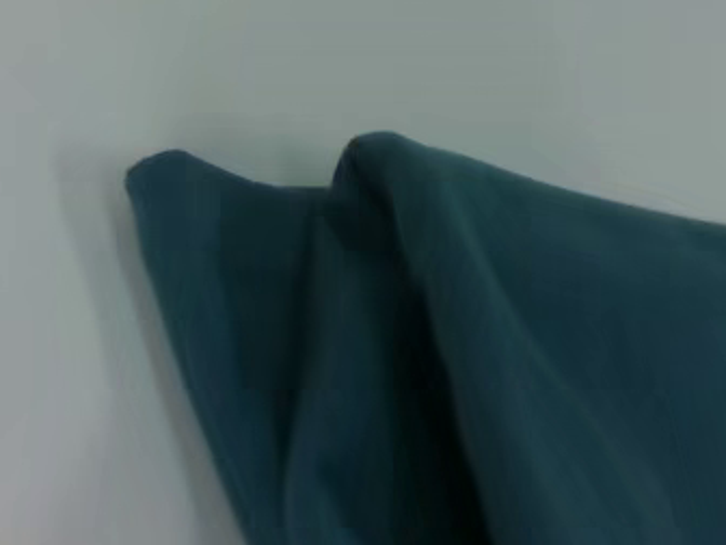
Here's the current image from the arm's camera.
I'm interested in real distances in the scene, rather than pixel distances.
| Euclidean the spot at 558,310–the spot at 377,422 | 5.0 cm |
| Euclidean the spot at 385,507–the spot at 511,353 | 4.1 cm |
| Euclidean the spot at 184,254–the spot at 562,33 | 14.4 cm |
| the spot at 562,33 vs the spot at 184,254 farther | the spot at 562,33 |
| depth at the spot at 377,422 | 24.5 cm |
